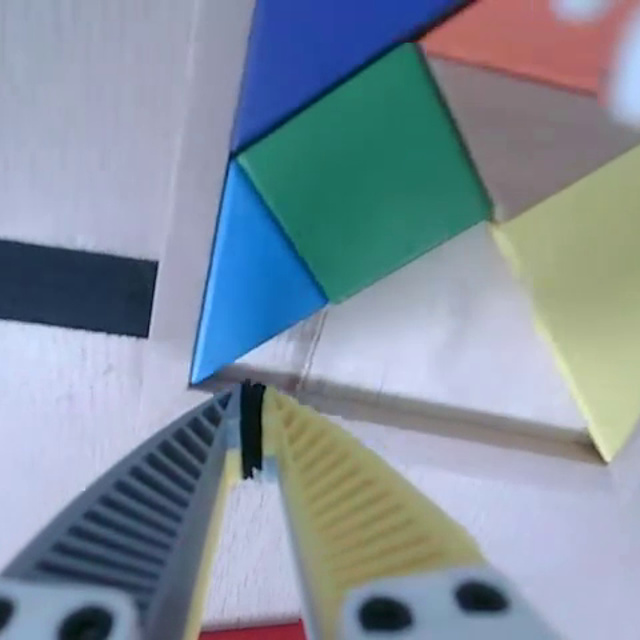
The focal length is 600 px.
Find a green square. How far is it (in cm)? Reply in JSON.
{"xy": [368, 180], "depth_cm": 11.2}
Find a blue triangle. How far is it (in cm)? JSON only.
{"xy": [262, 287], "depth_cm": 12.2}
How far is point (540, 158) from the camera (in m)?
0.111
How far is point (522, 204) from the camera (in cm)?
11.4
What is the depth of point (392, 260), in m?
0.119
